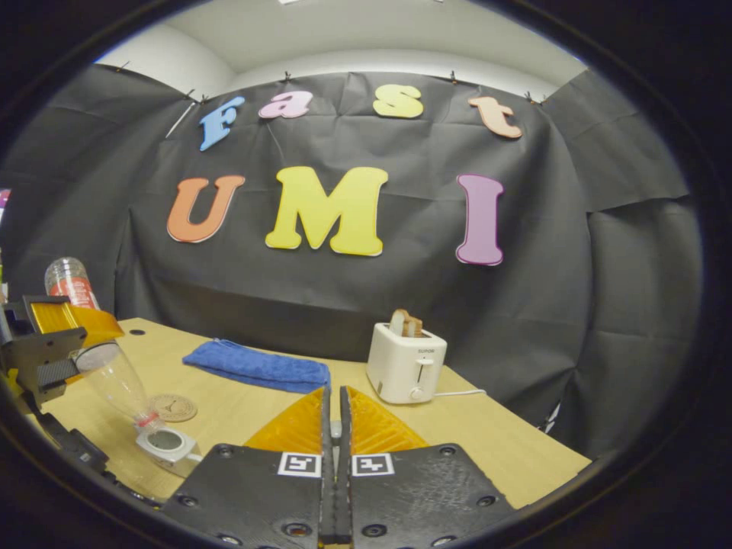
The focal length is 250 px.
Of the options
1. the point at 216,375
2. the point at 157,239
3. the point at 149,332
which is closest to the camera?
the point at 216,375

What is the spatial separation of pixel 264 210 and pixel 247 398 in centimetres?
56.7

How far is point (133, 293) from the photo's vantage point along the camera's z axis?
1.925 ft

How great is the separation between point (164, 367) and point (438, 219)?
0.773 meters

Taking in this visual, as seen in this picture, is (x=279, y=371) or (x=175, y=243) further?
(x=175, y=243)

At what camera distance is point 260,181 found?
2.197 ft

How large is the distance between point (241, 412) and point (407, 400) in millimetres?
303

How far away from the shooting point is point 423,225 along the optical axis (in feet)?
2.005

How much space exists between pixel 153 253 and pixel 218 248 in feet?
0.937

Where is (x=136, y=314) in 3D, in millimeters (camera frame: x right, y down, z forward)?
(-832, 163, 587)

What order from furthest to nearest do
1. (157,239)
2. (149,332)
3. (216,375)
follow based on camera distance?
1. (157,239)
2. (149,332)
3. (216,375)

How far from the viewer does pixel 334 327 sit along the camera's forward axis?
622mm

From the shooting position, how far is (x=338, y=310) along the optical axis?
61.6 centimetres

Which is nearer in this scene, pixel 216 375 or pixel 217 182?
pixel 216 375

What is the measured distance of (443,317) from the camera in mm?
611

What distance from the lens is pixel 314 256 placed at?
0.631 m

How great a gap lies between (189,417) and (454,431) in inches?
16.79

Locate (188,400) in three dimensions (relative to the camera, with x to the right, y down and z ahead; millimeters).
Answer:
(-293, 245, 281)

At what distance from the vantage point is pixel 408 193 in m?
0.627

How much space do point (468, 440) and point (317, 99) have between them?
1.201 m

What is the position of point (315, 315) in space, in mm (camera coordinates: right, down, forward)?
(-131, 121, 618)

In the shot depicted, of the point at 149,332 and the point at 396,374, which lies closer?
the point at 396,374

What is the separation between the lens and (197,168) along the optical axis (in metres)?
0.684
